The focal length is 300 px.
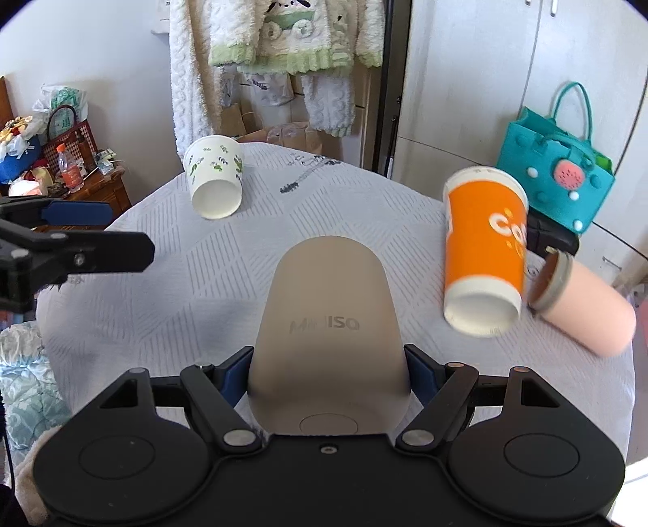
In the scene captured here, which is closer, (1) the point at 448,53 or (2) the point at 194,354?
(2) the point at 194,354

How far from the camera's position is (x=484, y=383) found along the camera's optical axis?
84 millimetres

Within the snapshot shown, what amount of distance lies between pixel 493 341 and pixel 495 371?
0.03 metres

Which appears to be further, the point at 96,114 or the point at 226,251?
the point at 96,114

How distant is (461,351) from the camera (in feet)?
0.68

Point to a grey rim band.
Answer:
(556, 283)

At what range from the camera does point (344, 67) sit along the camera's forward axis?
24.96 inches

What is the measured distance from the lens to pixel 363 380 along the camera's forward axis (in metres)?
0.10

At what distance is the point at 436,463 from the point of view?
48 millimetres

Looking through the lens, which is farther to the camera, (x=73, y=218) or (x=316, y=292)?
(x=73, y=218)

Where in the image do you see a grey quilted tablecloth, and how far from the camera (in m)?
(227, 279), 0.248 m

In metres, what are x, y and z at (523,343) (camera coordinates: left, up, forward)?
(-0.166, -0.052, 0.212)

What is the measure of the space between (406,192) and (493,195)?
0.432 ft

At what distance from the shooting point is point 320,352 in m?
0.10

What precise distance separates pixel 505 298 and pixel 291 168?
0.967 feet

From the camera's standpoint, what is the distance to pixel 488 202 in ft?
0.71

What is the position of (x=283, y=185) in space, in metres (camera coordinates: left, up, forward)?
(0.051, 0.114, 0.340)

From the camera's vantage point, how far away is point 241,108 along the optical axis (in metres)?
1.29

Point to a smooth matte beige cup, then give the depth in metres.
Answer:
(330, 320), 0.114 metres

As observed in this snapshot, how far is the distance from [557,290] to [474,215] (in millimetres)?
96
